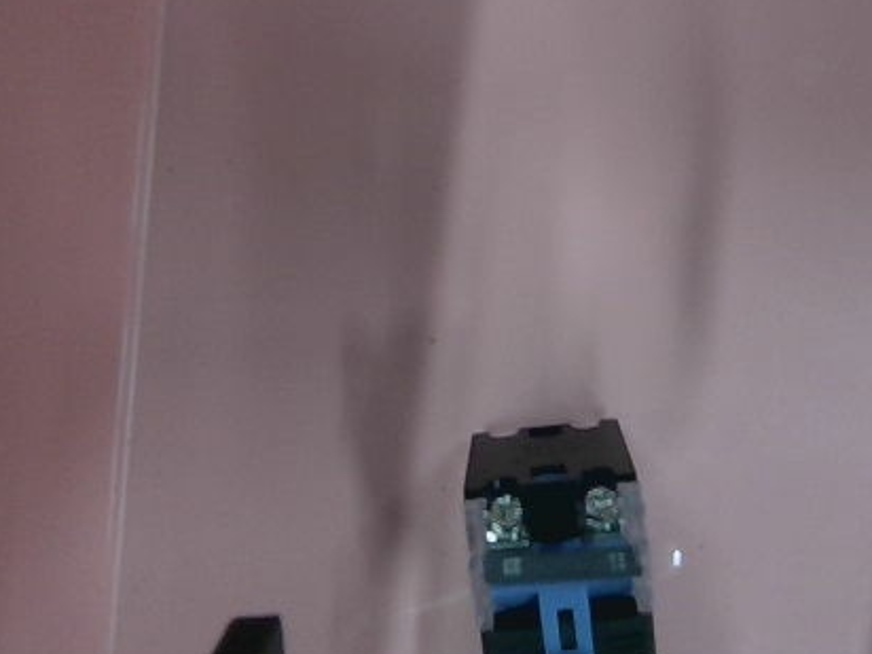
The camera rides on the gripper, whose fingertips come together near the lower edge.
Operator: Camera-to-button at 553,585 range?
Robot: About 16.2 cm
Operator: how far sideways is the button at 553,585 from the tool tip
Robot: 0.4 cm left
